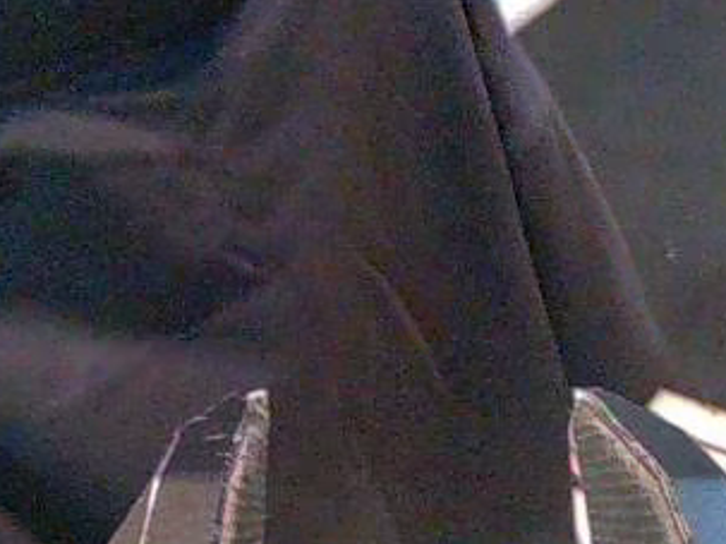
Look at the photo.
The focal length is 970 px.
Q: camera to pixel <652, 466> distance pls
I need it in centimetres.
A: 9.0 centimetres
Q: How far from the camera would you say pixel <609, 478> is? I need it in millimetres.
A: 98 millimetres
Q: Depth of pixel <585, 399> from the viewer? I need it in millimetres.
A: 105 millimetres
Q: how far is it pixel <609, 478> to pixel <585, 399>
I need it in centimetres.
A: 1.0 centimetres
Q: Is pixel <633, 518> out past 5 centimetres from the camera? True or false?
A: true
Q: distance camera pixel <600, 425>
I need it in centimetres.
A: 10.1 centimetres
